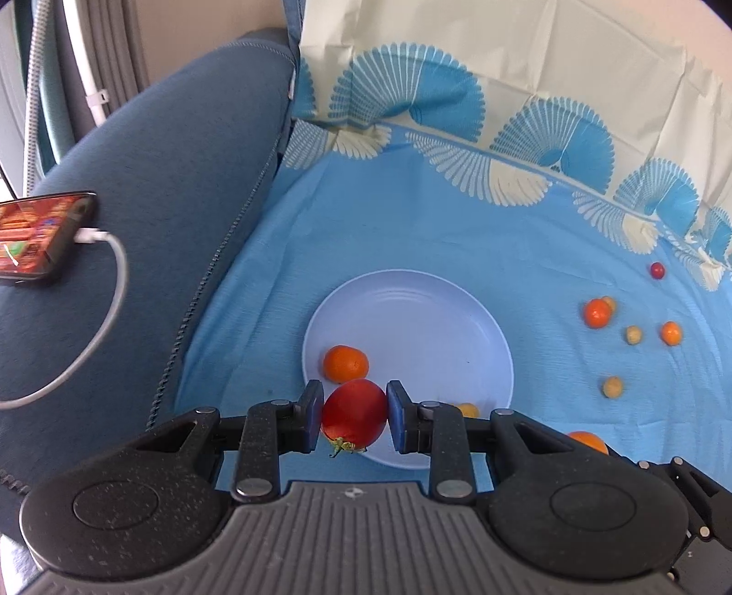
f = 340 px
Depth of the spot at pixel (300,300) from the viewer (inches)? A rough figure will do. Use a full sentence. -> Measured from the camera, the spot at pixel (300,300) is 13 in away.
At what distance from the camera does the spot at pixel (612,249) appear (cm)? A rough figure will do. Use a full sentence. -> The spot at pixel (612,249) sits 44 cm from the camera.
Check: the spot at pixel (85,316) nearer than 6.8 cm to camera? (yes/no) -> No.
